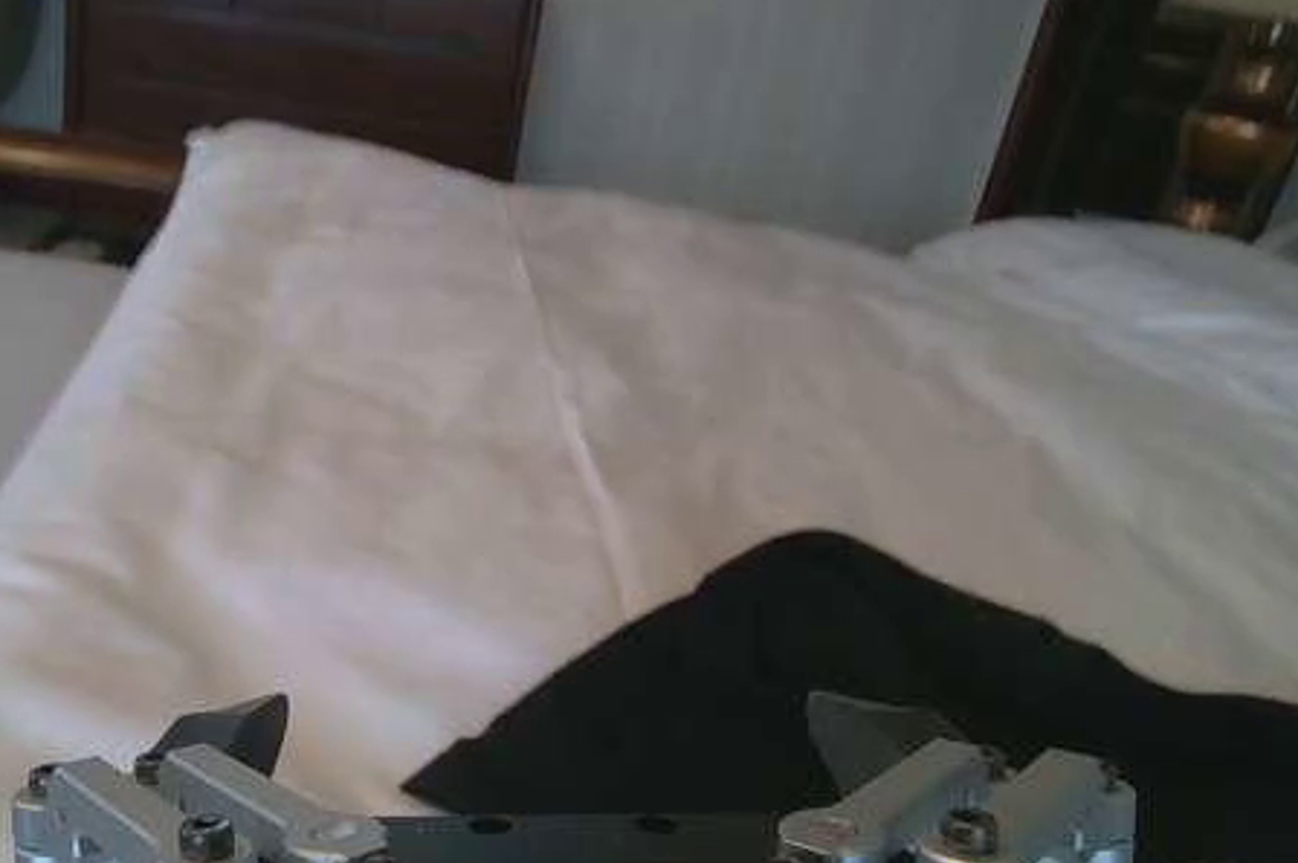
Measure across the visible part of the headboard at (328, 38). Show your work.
True size ~ 112.1 cm
Edge pixels: (68, 13), (530, 59)
Apparent size = sqrt((530 - 68)**2 + (59 - 13)**2) = 464 px
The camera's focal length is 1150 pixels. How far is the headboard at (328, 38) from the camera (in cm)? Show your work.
Distance = focal length * true size / apparent size = 1150 * 112.1 / 464 = 277.8 cm
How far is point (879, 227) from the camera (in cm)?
363.0
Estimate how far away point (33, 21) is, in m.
3.01
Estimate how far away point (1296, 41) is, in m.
2.20
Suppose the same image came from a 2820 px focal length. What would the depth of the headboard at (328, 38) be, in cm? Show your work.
Distance = focal length * true size / apparent size = 2820 * 112.1 / 464 = 681.3 cm
